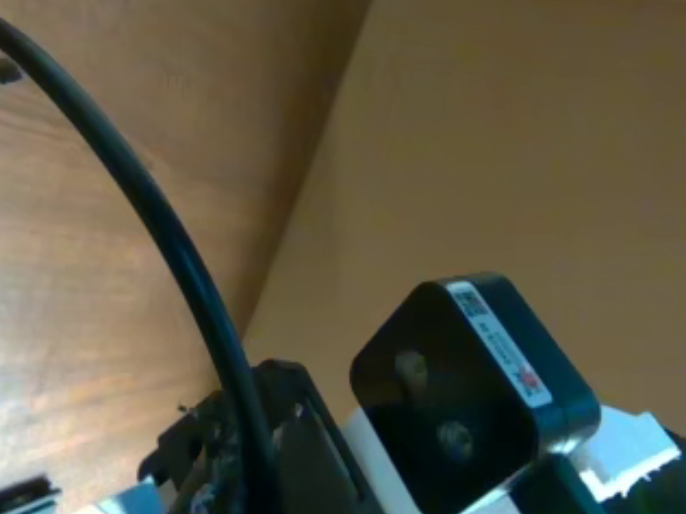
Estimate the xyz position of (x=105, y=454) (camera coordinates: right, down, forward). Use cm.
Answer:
(-25.7, 21.3, 75.3)

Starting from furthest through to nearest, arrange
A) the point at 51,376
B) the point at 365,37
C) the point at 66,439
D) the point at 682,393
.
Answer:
1. the point at 365,37
2. the point at 682,393
3. the point at 66,439
4. the point at 51,376

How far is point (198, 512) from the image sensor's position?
68 millimetres

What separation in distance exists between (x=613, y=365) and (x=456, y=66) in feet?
1.369

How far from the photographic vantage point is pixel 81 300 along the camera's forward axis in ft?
1.992

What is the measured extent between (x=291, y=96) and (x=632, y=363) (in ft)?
1.650

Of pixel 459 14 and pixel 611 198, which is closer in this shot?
pixel 611 198

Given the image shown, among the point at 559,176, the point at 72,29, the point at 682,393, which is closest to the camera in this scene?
the point at 72,29

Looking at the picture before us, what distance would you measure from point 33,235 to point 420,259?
20.98 inches

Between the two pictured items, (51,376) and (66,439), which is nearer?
(51,376)

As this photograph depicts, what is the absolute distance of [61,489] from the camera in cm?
69.6

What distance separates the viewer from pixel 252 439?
0.084m

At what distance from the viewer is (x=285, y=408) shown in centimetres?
17.5

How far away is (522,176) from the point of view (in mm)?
902

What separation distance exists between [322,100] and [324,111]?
1.02 inches

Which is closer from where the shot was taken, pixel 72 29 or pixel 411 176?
pixel 72 29

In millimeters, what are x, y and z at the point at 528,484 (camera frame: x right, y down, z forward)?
(40, 49, 160)

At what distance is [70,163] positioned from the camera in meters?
0.526

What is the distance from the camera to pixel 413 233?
3.079ft

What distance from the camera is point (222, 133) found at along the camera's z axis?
72.5 cm

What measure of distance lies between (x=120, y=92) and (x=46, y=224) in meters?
0.121

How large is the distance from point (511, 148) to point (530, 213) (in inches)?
3.41

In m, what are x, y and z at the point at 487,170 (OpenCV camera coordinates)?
(0.181, -0.112, 0.916)
